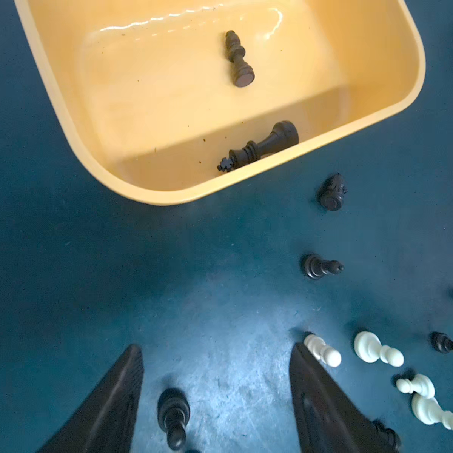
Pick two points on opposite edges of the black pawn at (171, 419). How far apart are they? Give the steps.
True span ≈ 2.0 cm
Endpoints: (157, 419), (189, 419)
Span in pixels = 189 - 157 = 32 px
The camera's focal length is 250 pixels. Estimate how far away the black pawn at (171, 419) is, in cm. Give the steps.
Distance from the camera = focal length · true span / span in pixels = 250 · 2.0 / 32 = 15.6 cm
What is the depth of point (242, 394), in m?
0.18
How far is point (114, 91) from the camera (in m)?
0.19
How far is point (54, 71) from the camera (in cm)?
12.5
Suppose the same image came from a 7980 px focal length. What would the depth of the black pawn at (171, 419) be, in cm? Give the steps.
Distance from the camera = focal length · true span / span in pixels = 7980 · 2.0 / 32 = 498.8 cm
